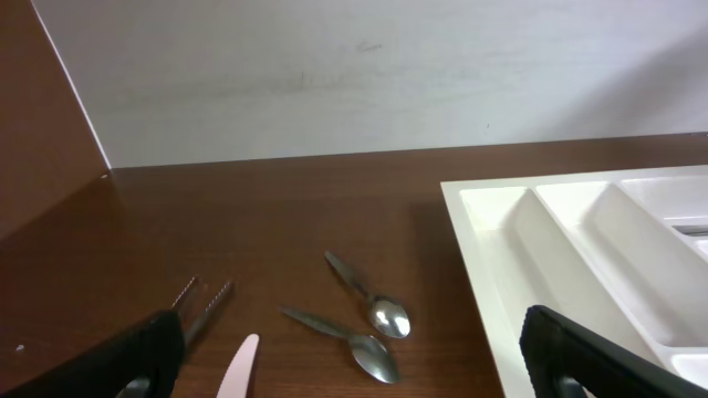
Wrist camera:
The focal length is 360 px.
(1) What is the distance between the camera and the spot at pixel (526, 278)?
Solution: 13 in
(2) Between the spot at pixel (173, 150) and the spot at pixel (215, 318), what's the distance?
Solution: 17 in
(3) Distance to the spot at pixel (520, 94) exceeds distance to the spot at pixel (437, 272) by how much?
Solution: 8 in
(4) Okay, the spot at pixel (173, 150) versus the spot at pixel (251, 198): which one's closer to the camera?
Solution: the spot at pixel (251, 198)
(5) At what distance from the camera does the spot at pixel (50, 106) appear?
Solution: 22 in
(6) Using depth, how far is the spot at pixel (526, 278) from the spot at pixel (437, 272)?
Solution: 3 in
